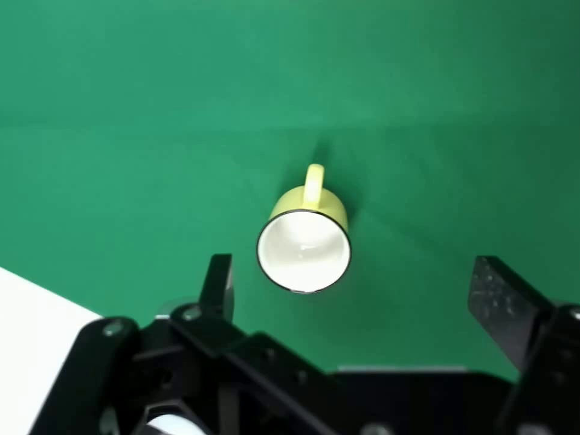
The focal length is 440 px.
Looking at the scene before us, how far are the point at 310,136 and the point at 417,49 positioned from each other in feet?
0.431

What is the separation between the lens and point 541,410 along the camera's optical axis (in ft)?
0.248

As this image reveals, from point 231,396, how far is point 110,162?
18.65 inches

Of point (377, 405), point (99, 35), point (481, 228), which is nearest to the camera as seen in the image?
point (377, 405)

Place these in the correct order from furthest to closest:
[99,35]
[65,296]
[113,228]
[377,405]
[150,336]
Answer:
[65,296]
[113,228]
[99,35]
[150,336]
[377,405]

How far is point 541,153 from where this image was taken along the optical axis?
0.453 metres

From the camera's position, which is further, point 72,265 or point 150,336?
point 72,265

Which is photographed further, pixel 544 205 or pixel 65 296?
pixel 65 296

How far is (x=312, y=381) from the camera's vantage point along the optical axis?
0.084 meters

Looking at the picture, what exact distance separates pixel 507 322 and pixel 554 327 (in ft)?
0.097

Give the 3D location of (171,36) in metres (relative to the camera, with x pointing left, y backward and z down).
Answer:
(0.120, -0.444, -0.183)

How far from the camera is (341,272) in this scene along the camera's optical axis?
0.452 m

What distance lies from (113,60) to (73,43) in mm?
45

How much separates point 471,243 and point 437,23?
0.774ft

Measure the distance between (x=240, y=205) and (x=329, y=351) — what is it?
0.237 metres

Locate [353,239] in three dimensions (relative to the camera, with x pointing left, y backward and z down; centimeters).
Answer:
(-7.3, -51.7, 2.6)

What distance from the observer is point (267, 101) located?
0.461m

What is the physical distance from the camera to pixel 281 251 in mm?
491

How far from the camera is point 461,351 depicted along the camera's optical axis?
57.1cm

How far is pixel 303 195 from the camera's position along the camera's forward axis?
1.487 ft

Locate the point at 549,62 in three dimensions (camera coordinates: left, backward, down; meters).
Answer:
(-0.237, -0.417, -0.142)

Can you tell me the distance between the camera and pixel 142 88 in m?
0.470

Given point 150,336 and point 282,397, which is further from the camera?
point 150,336
